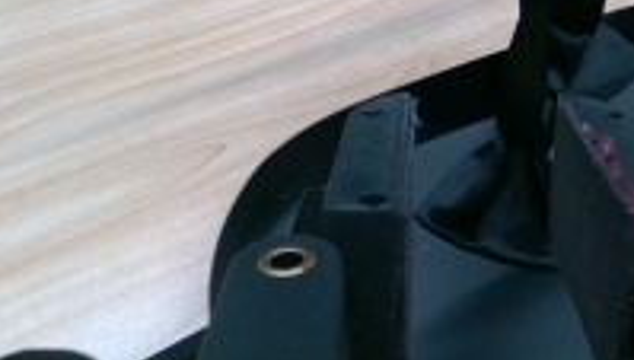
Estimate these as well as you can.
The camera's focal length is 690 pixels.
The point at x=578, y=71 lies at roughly 8.4 inches from the camera.
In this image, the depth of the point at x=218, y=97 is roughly 12.8 inches.
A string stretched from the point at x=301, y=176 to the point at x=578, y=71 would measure 4.6 inches.
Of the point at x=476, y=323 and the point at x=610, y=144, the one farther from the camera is the point at x=476, y=323.
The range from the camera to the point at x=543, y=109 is 8.4 inches.
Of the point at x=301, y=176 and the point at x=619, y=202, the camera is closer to the point at x=619, y=202.
